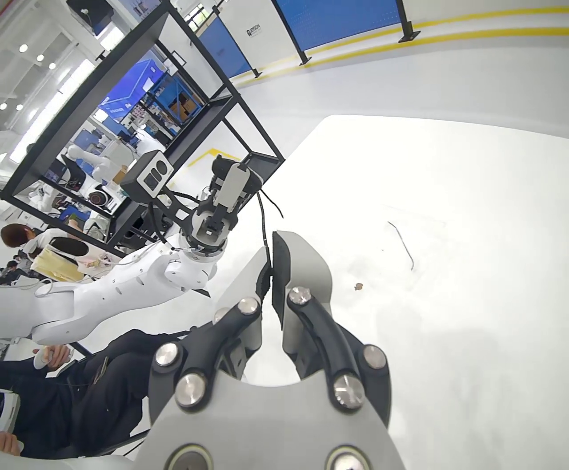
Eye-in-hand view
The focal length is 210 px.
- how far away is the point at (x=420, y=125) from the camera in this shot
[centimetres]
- 42.3 cm
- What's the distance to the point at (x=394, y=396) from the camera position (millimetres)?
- 245 mm
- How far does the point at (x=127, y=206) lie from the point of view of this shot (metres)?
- 0.961 m
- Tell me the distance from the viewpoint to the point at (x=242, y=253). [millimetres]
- 543 mm
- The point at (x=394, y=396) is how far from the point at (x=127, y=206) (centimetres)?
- 113.0 cm
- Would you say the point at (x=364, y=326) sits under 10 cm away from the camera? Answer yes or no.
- No
